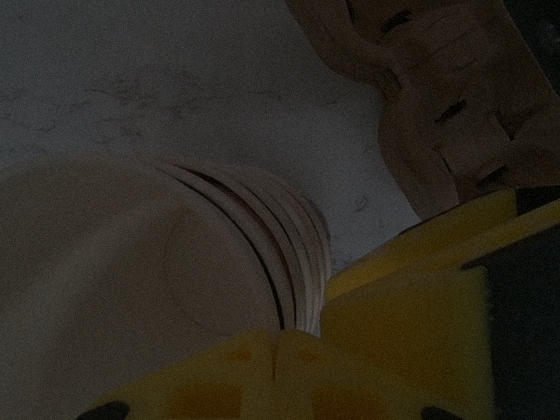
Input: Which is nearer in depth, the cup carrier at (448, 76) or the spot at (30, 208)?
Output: The spot at (30, 208).
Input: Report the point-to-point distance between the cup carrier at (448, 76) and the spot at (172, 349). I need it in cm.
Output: 18.8 cm.
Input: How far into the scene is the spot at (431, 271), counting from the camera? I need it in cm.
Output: 8.5 cm.
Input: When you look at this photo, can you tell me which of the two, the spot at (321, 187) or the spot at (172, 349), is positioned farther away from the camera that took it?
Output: The spot at (321, 187).
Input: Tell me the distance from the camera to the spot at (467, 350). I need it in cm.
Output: 7.2 cm.
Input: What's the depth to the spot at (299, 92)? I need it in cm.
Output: 31.0 cm.
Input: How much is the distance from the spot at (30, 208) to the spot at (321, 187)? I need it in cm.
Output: 21.6 cm.
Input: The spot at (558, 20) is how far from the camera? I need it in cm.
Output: 11.9 cm.
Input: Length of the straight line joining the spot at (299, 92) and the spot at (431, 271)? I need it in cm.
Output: 24.3 cm.
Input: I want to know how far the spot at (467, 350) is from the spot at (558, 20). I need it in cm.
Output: 9.5 cm.
